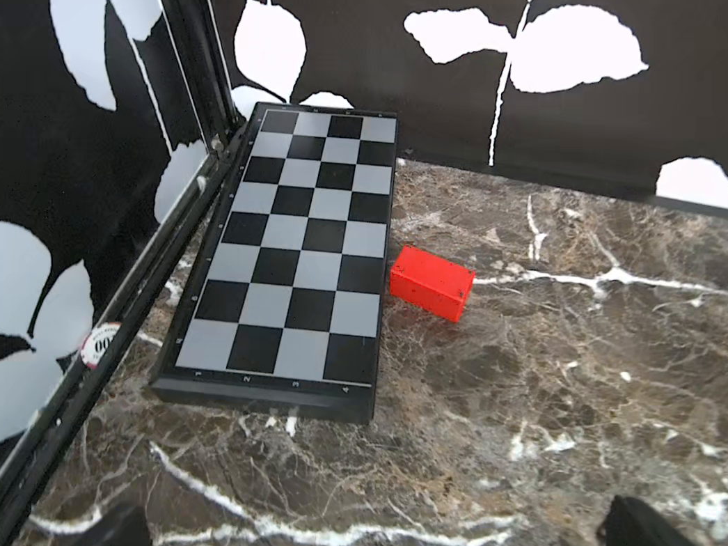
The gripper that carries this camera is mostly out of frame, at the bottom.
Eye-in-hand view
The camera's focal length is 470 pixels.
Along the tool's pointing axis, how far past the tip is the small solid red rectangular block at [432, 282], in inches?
~9.2 in
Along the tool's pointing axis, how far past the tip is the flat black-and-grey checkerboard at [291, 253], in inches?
~10.1 in
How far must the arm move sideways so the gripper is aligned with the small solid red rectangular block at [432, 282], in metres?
0.045 m right
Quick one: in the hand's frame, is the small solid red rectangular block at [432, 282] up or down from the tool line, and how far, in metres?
0.084 m down
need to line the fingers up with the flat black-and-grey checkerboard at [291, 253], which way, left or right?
left
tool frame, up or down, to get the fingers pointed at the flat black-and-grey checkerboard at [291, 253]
down
